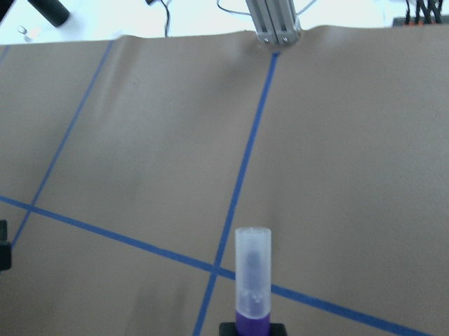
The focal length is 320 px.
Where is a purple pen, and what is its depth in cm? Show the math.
Pixel: (253, 241)
Opposite edges: (236, 281), (270, 281)
Size in the image = 270 - 236 = 34 px
Actual size ≈ 1.7 cm
Depth = focal length × actual size / size in the image = 320 × 1.7 / 34 = 16.0 cm
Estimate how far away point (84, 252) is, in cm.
53.4
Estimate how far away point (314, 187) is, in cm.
43.5
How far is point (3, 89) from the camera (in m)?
0.869
